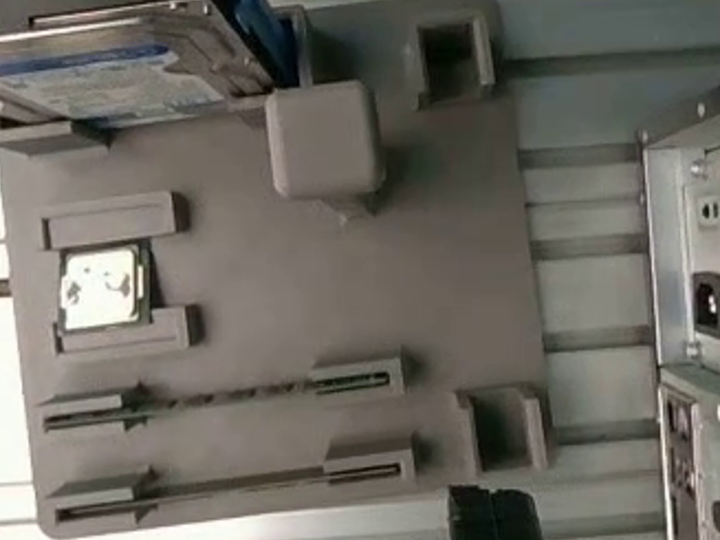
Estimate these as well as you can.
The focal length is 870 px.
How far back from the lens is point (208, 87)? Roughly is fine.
about 31cm

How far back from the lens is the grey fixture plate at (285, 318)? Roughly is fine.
about 37cm

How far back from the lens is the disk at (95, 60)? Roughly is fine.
about 26cm

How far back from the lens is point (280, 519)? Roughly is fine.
about 38cm

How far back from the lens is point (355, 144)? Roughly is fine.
about 23cm

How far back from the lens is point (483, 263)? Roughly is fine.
about 37cm

